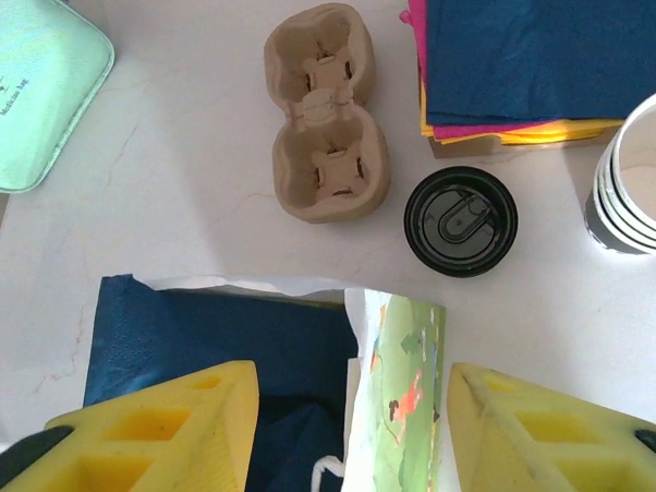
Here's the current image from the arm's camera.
To keep clear of the black round lid, which way should the gripper head, left or right, from the camera's view?
left
If the arm on the image's left takes whichever of the two is further left, which does it take, the black round lid or the brown cup carrier?
the brown cup carrier
